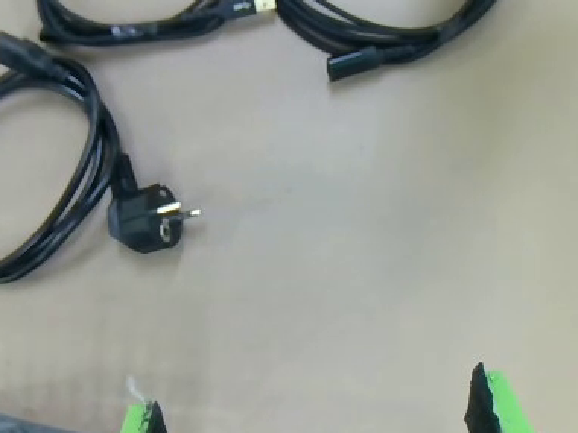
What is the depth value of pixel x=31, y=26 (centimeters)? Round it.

About 36 cm from the camera.

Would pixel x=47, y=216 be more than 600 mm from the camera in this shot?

no

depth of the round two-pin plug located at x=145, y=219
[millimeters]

The depth is 301 mm.

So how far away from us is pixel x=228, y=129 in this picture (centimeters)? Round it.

It's 34 cm away.

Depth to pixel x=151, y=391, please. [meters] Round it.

0.32 m, roughly.

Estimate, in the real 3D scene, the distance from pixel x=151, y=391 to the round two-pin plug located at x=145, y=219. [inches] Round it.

4 in or so.

